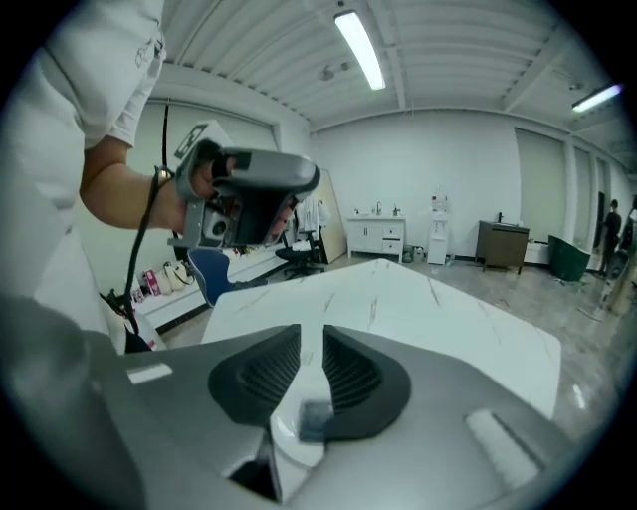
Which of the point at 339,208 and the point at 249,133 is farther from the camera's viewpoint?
the point at 339,208

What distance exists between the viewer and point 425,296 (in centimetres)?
37.8

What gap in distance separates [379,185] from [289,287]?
9.716 feet

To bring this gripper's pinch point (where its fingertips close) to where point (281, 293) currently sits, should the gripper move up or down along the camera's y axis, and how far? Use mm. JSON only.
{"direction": "down", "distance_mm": 90}

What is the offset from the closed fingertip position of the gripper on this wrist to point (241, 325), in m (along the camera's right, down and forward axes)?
(-0.196, 0.145, 0.251)

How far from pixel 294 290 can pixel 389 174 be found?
302.3 cm

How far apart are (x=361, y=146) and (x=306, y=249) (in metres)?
2.403

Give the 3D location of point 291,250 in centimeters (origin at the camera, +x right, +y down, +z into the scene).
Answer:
(-43.1, -2.7, 252.5)

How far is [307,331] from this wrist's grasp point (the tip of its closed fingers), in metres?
0.264

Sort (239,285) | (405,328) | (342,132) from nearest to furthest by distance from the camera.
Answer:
(405,328) < (239,285) < (342,132)

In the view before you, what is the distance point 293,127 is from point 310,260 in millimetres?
2749

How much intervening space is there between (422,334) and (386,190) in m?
3.020

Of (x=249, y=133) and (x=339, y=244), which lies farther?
(x=339, y=244)

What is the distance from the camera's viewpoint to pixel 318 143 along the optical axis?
311.9 cm

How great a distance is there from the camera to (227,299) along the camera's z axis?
47.8cm

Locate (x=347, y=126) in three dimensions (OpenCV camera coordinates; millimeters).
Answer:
(675, -2713, 2638)

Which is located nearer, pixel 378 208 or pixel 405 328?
pixel 405 328

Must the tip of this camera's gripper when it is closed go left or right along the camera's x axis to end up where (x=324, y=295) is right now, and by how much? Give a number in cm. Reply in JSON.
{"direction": "right", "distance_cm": 3.4}

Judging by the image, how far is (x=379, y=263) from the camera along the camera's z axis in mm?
654

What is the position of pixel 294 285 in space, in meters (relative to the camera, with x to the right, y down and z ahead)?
(-0.083, 0.124, 0.547)

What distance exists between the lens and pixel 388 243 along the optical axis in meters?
2.545

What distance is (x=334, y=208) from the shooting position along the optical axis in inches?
126.20

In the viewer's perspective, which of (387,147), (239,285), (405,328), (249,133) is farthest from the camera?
(387,147)

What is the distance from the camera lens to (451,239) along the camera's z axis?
2.261 meters

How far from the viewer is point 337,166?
10.036 ft

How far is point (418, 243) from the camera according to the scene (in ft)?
8.569

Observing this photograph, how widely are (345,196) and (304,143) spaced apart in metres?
1.507
